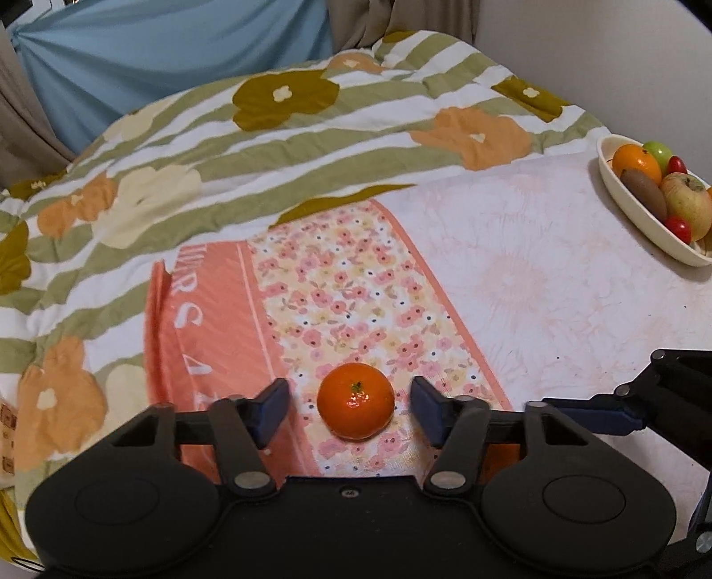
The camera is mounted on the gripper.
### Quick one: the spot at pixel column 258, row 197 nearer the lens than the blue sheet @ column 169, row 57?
Yes

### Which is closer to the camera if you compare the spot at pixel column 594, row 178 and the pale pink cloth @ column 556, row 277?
The pale pink cloth @ column 556, row 277

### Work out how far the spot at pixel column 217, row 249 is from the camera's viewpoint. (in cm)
About 24.2 centimetres

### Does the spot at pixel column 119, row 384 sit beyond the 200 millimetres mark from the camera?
Yes

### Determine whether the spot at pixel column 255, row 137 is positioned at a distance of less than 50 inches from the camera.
Yes

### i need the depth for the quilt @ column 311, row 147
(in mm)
About 595 millimetres

